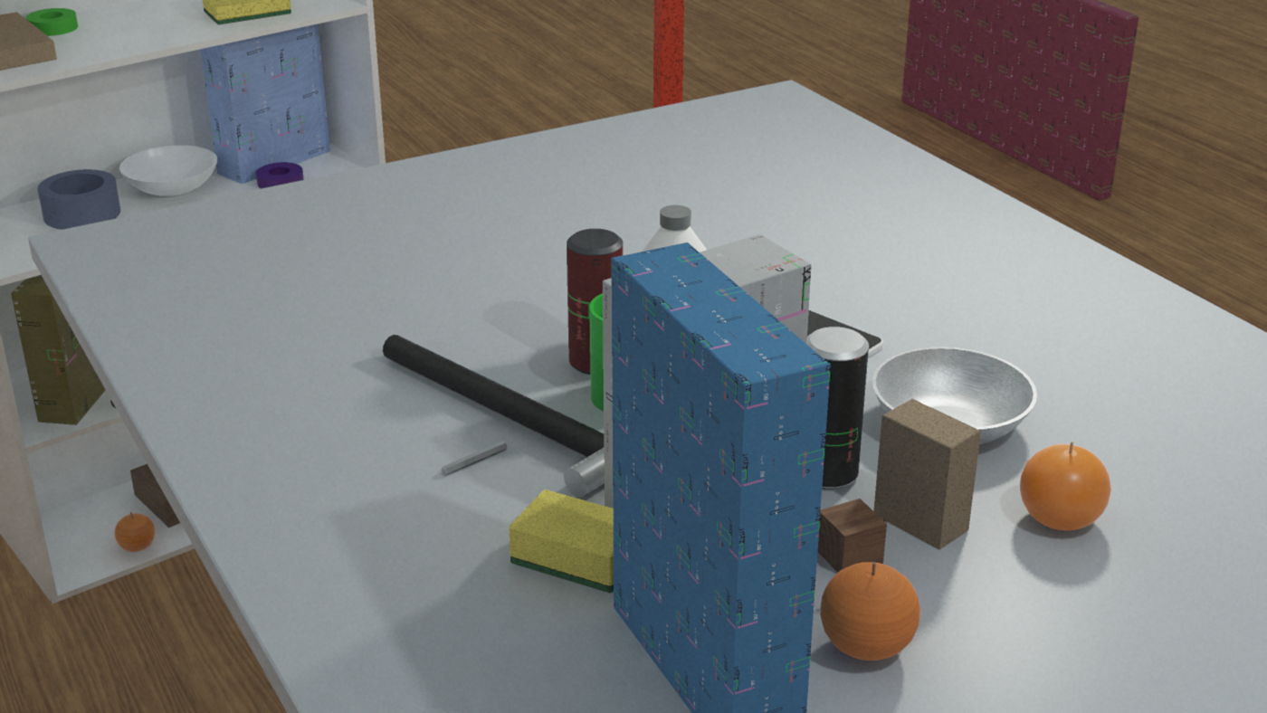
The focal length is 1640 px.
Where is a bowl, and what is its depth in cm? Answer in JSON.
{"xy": [958, 387], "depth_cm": 152.8}
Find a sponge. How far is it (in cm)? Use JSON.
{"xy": [566, 540], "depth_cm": 127.7}
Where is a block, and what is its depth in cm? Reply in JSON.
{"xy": [851, 535], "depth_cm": 128.1}
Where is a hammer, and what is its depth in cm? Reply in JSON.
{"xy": [509, 408], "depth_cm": 148.6}
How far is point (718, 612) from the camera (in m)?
1.08
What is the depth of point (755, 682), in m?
1.09
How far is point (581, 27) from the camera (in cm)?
482.2
